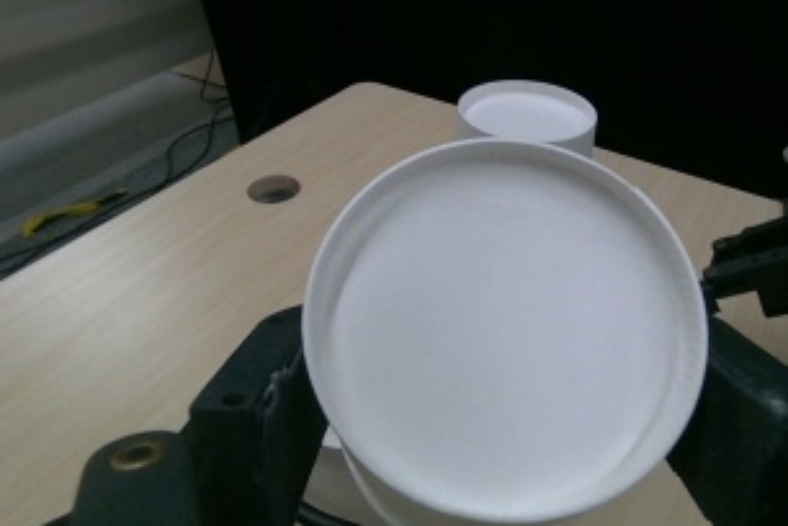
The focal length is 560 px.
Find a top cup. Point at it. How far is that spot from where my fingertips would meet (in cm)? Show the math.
Where the fingertips would meet: pixel (480, 344), depth ≈ 11.4 cm
Top cup: pixel (518, 109), depth ≈ 22.1 cm
Ahead = object depth - fingertip depth = 22.1 - 11.4 = 10.7 cm
Right of the fingertips ≈ 2.4 cm
Down from the fingertips ≈ -8.6 cm
Total distance = sqrt(ahead^2 + right^2 + down^2) = sqrt(10.7^2 + 2.4^2 + (-8.6)^2) = 13.9 cm
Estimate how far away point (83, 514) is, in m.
0.058
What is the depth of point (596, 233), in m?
0.083
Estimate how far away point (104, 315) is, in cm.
40.4
